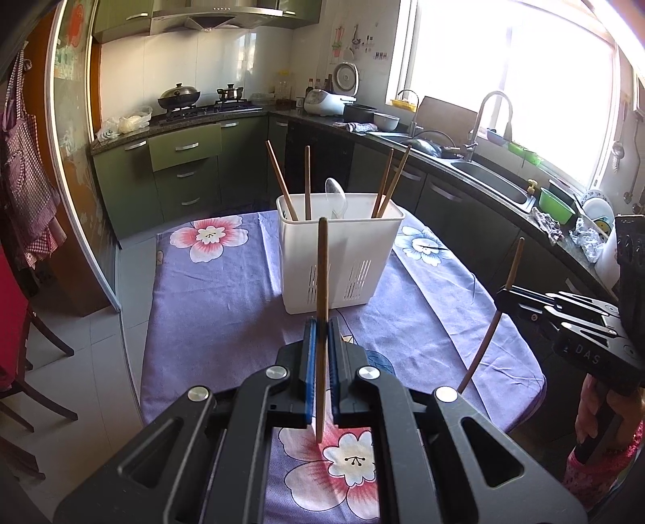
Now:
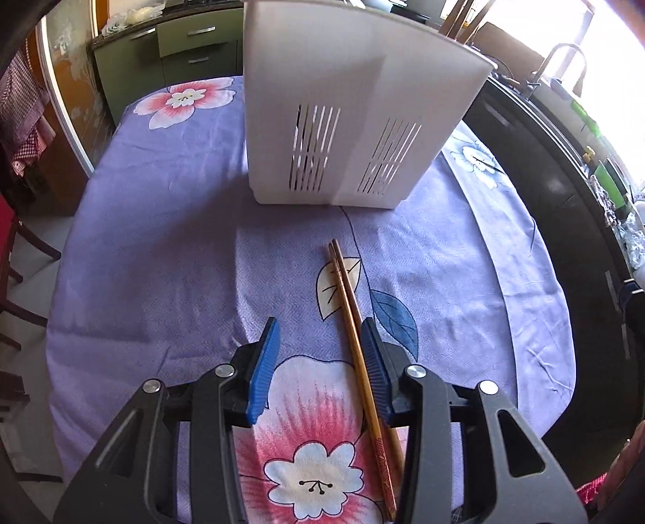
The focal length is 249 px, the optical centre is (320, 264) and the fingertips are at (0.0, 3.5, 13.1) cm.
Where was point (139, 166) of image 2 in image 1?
[196, 291]
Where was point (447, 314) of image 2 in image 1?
[410, 354]
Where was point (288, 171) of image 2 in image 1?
[306, 296]
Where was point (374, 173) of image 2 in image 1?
[351, 287]
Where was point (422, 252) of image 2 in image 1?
[388, 324]
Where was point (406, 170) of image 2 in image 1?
[369, 281]
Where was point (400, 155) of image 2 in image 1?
[363, 276]
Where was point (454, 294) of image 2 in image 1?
[413, 343]
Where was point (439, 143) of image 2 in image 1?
[383, 264]
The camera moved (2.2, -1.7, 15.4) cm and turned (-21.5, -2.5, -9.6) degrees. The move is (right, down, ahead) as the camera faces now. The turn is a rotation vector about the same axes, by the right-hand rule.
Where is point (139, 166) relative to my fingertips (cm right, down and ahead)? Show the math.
Same point in image 1: (196, 291)
Lens distortion: too large to triangulate
Depth by eye ≈ 20.0 cm
Right of the camera ≈ -19.5 cm
Down from the camera ≈ -10.6 cm
From the fingertips = (right, down, depth) - fingertips = (-19.5, -10.6, 20.0) - (0.0, 3.5, 13.1) = (-19.5, -14.1, 6.9) cm
Between the fingers? no
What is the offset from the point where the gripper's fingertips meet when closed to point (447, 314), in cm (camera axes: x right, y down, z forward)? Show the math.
Same point in image 1: (410, 354)
Lens distortion: too large to triangulate
Depth by eye ≈ 18.4 cm
Right of the camera ≈ 10.6 cm
Down from the camera ≈ 4.2 cm
From the fingertips = (right, down, depth) - fingertips = (10.6, 4.2, 18.4) - (0.0, 3.5, 13.1) = (10.6, 0.7, 5.3) cm
Between the fingers? no
